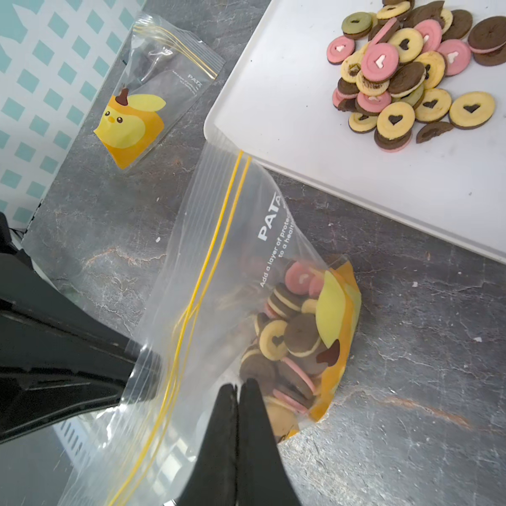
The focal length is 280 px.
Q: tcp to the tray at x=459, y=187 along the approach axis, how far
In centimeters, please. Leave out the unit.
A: 17.6
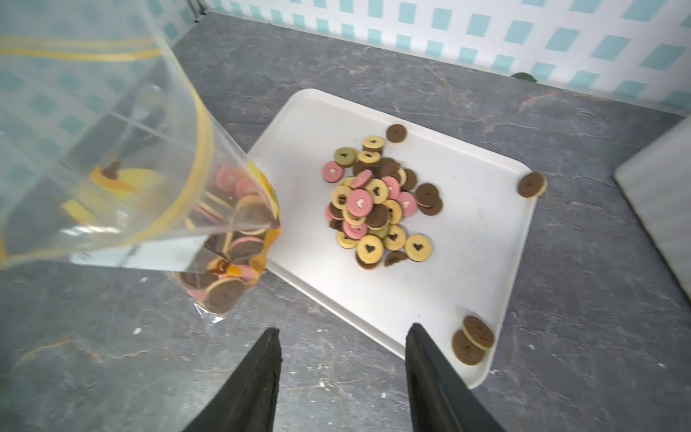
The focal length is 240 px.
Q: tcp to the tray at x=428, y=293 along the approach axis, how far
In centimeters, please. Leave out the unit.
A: 14.8
